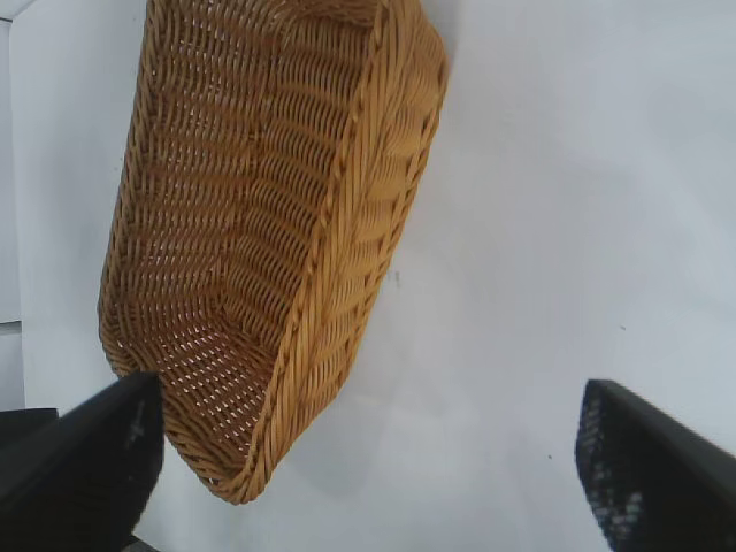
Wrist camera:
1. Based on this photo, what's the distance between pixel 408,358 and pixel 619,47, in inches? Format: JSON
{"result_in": 7.1}
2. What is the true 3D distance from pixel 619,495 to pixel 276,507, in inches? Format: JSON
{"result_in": 13.2}
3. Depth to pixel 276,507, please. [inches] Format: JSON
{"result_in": 15.6}
